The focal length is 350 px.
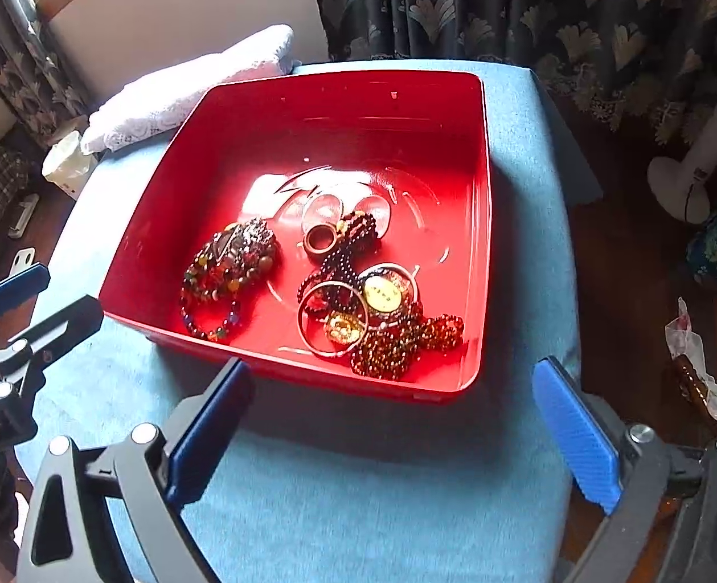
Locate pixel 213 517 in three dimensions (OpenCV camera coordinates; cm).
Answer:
(-10.6, 16.1, 19.5)

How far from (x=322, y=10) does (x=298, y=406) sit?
89.5 cm

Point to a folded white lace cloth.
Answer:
(193, 86)

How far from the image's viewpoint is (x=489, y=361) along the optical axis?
20.7cm

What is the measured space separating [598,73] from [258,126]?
912 mm

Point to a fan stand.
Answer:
(695, 160)

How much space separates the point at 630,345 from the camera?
638 millimetres

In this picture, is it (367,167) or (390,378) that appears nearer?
(390,378)

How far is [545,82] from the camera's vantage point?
2.499ft

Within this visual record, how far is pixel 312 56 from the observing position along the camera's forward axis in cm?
79.6

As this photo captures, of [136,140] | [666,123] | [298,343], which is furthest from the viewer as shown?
[666,123]

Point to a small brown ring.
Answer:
(320, 239)

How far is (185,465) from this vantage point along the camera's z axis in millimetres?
69

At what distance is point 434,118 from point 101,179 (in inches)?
17.06

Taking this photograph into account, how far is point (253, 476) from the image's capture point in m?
0.204

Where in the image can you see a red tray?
(484, 212)

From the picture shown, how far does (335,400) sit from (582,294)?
2.424ft

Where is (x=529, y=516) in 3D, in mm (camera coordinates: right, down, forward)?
(100, 142, 164)

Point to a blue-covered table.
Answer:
[370,491]

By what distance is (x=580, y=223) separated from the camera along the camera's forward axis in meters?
0.777

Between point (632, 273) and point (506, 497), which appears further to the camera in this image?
point (632, 273)

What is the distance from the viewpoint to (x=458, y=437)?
194mm
